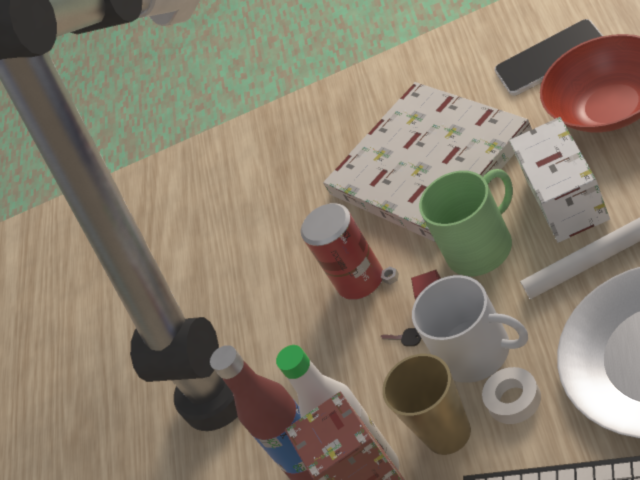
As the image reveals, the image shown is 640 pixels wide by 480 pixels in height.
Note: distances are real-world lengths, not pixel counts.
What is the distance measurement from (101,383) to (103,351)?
56mm

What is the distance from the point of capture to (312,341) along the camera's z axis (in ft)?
4.825

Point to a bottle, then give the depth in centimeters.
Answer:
[262,409], 122.3 centimeters

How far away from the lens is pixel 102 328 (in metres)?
1.649

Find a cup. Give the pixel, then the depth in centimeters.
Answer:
(421, 392), 128.8 centimeters

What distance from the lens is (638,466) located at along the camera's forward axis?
116.3cm

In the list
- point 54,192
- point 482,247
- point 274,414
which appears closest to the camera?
point 274,414

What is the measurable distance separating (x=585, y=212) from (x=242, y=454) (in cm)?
50.4

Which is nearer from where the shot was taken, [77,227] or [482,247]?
[482,247]

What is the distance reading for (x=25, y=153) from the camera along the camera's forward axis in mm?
3779

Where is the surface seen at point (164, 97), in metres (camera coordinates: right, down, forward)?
(-0.490, -0.449, 3.656)

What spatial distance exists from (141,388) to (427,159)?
1.604ft

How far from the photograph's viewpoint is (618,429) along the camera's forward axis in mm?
1196

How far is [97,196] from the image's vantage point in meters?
1.254

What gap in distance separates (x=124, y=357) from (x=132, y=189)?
0.338 meters

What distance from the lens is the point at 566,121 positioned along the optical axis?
1501 mm

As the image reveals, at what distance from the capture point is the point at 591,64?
5.083ft

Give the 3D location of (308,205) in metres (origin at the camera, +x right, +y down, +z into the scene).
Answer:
(-0.016, -0.049, 1.636)

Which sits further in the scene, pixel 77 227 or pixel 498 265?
pixel 77 227
